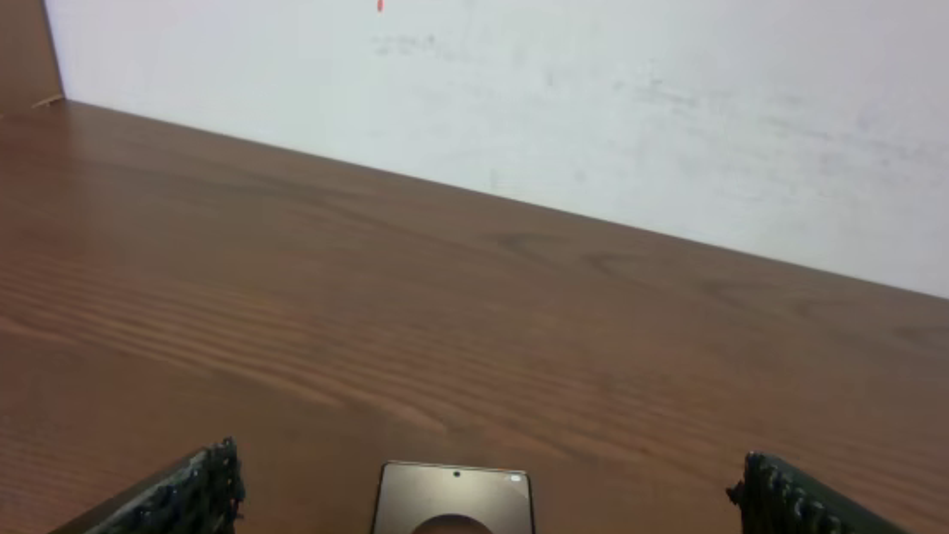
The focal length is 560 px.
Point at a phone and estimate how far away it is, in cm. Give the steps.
Pixel: (453, 522)
Endpoints: (371, 527), (532, 527)
Apparent size = 532 − 371 = 161 px
Actual size ≈ 7.8 cm
Distance = focal length × actual size ÷ apparent size = 560 × 7.8 ÷ 161 = 27.1 cm
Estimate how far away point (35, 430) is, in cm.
26.9
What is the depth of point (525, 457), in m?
0.315
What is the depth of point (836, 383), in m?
0.436
